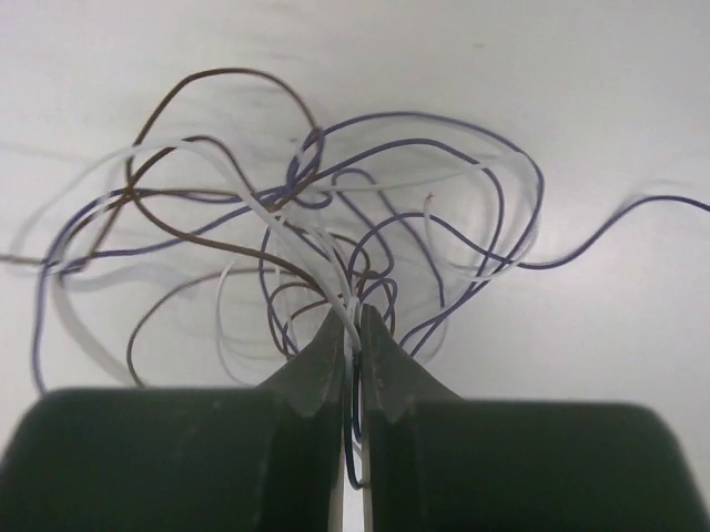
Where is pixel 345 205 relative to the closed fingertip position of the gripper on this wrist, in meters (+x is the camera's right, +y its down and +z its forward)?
(-0.005, -0.045, 0.053)

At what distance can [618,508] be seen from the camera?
29 mm

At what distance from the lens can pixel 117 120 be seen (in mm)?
211

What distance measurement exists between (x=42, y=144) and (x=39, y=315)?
88 mm

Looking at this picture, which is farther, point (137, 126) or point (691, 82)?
point (137, 126)

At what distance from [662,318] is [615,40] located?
12.1 centimetres

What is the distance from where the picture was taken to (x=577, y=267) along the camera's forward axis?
192 mm

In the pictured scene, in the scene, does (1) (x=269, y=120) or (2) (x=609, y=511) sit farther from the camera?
(1) (x=269, y=120)

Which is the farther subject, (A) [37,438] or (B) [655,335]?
(B) [655,335]

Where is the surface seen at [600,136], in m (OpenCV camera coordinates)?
(0.103, -0.054, 0.187)

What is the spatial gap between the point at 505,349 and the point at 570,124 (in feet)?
0.34

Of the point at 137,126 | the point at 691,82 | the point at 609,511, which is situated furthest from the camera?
the point at 137,126

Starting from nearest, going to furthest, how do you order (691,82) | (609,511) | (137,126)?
(609,511) < (691,82) < (137,126)

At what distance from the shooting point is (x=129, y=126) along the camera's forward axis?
211mm

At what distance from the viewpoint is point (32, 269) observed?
0.736ft

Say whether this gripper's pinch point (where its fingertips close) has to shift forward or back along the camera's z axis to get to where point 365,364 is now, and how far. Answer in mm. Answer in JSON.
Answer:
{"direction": "back", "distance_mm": 52}

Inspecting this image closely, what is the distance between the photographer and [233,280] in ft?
0.70

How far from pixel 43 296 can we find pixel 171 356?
2.99 inches

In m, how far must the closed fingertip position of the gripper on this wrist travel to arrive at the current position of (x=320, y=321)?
0.06

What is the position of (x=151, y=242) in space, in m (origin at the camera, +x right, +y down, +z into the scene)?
(-0.104, -0.011, 0.215)

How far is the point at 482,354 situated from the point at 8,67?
10.60 inches

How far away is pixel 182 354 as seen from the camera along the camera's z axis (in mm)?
220

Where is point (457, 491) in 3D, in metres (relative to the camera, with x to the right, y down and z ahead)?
(0.007, 0.016, 0.030)

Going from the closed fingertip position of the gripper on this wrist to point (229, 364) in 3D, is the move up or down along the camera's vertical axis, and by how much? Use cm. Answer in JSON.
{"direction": "down", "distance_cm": 3.2}

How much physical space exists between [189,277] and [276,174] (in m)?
0.07

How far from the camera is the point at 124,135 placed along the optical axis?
0.694 feet

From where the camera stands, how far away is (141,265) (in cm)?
21.7
